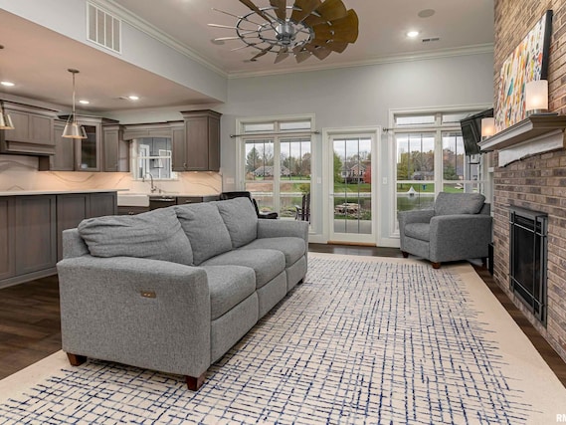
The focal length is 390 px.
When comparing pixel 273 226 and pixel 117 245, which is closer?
pixel 117 245

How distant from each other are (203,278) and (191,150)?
5.64 m

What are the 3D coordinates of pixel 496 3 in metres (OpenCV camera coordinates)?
(2.36, -2.30, 4.35)

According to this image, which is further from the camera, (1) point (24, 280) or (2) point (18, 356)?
(1) point (24, 280)

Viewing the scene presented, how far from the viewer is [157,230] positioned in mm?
2543

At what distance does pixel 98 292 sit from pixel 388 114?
5.63m

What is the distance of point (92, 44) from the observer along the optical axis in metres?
4.20

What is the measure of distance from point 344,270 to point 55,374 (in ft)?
10.8

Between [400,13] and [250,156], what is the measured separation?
3613 millimetres

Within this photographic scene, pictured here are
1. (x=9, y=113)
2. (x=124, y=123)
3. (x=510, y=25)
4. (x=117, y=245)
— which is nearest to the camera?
(x=117, y=245)

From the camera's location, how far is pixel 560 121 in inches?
94.7

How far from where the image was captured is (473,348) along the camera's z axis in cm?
255

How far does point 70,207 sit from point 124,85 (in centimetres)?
228

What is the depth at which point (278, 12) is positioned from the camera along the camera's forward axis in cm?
305

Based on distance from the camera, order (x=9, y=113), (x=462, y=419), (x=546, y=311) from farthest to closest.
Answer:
1. (x=9, y=113)
2. (x=546, y=311)
3. (x=462, y=419)

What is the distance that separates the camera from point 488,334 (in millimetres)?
2789

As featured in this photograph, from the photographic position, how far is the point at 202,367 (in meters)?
1.99

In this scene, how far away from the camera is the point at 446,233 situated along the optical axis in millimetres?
4813

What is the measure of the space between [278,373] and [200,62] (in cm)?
558

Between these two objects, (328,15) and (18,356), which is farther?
(328,15)

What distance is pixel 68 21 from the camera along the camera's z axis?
12.8 feet

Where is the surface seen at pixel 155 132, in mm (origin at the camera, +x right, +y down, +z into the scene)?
(-2561, -1600, 7710)

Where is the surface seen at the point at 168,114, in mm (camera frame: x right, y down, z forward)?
(-2340, -1993, 7850)
